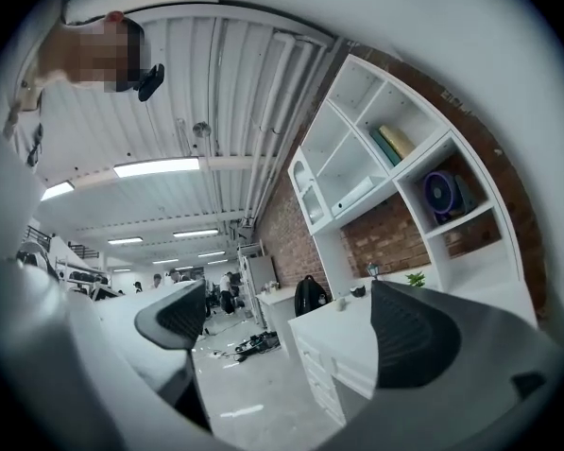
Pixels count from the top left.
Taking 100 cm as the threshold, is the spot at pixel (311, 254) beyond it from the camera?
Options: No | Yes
Yes
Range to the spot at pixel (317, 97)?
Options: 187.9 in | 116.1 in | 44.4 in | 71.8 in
44.4 in
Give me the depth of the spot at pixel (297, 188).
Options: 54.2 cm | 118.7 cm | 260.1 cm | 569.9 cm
118.7 cm
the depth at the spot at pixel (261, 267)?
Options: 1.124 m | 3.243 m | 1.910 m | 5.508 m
3.243 m
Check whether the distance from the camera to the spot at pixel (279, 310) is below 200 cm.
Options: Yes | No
Yes
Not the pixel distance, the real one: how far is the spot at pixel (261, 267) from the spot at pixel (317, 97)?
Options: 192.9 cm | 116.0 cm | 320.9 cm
320.9 cm
